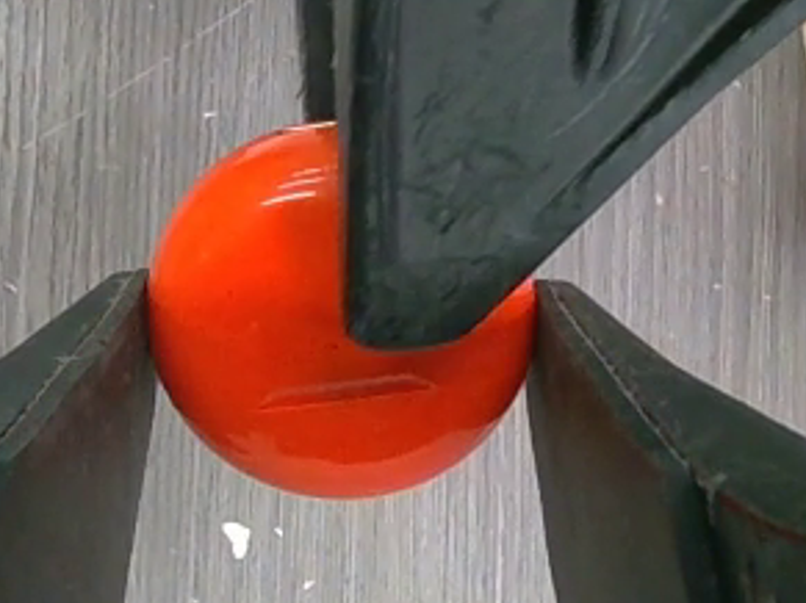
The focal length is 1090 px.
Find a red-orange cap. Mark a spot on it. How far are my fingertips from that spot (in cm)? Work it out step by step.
Where the fingertips would meet: at (340, 300), depth ≈ 14.9 cm
Red-orange cap: at (278, 377), depth ≈ 12.8 cm
Ahead = object depth - fingertip depth = 12.8 - 14.9 = -2.1 cm
Right of the fingertips ≈ -0.7 cm
Down from the fingertips ≈ 0.7 cm
Total distance = √(ahead² + right² + down²) = √((-2.1)² + (-0.7)² + 0.7²) = 2.3 cm
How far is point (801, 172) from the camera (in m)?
0.416
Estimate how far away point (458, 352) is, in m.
0.129
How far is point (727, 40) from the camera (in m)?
0.105
